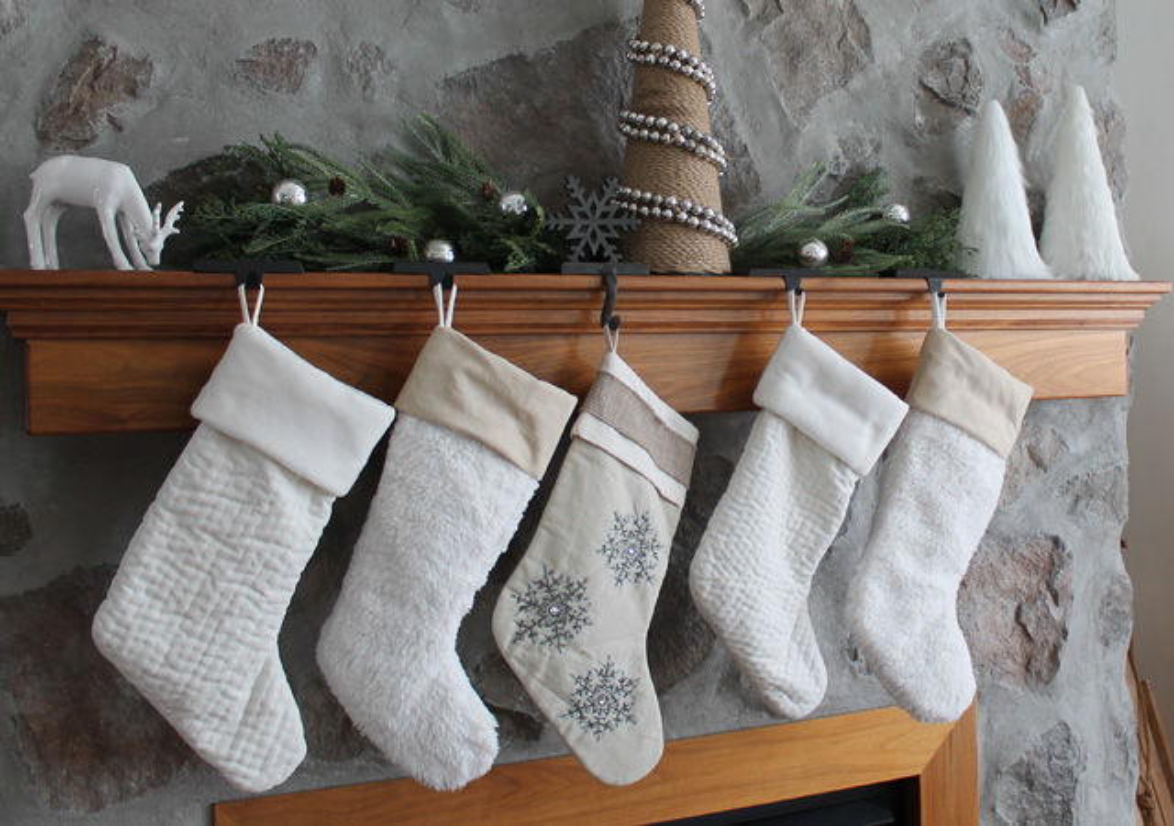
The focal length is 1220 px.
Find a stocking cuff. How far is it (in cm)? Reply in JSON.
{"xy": [292, 410], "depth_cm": 130.8}
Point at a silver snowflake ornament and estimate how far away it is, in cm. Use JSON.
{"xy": [593, 221], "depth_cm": 148.8}
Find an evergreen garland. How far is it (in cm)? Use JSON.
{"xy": [507, 237], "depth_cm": 142.5}
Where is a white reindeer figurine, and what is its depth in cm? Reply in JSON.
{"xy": [107, 204], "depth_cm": 127.8}
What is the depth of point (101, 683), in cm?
140.0
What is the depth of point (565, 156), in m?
1.599
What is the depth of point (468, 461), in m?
1.366
